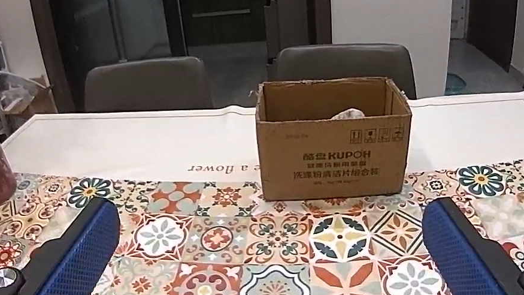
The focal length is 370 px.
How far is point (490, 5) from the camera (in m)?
2.98
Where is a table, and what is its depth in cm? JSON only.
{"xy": [215, 131], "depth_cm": 81.7}
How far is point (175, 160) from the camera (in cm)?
71.8
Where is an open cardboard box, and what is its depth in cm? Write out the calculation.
Location: (333, 147)
Edge pixels: (256, 141), (410, 135)
Apparent size = √((410 − 256)² + (141 − 135)²) = 154 px
Real size ≈ 22.9 cm
Distance from the camera = focal length × real size / apparent size = 370 × 22.9 / 154 = 55.0 cm
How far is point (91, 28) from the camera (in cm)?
183.1
